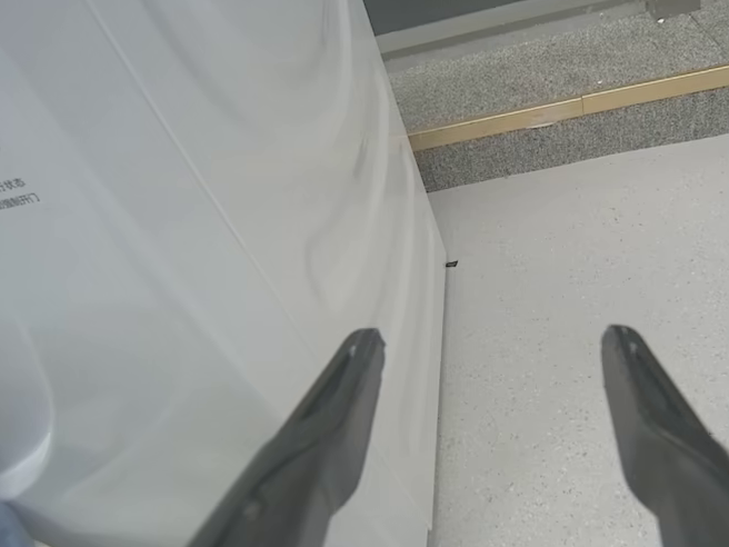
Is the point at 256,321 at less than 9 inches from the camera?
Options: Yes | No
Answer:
No
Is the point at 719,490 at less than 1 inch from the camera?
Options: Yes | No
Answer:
No
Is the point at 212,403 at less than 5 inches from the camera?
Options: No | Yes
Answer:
No
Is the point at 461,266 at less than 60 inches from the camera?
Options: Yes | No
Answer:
Yes
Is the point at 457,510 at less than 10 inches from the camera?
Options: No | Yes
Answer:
No
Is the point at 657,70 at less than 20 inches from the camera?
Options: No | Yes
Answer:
No
